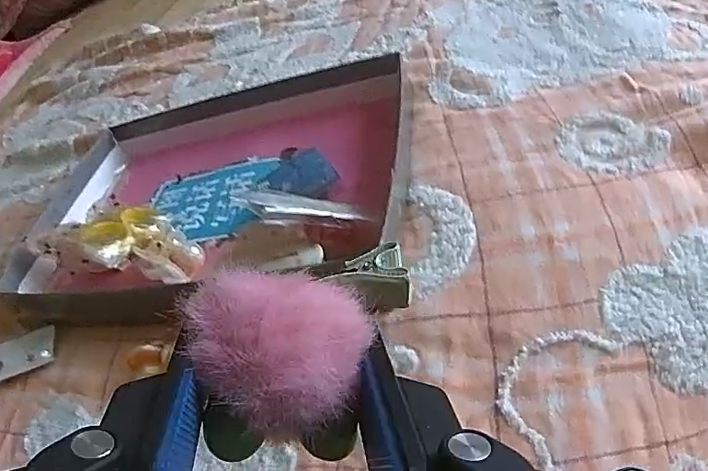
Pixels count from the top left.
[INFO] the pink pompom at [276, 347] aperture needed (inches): 1.4
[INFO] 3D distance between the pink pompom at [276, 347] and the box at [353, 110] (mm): 372
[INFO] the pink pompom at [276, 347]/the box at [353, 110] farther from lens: box
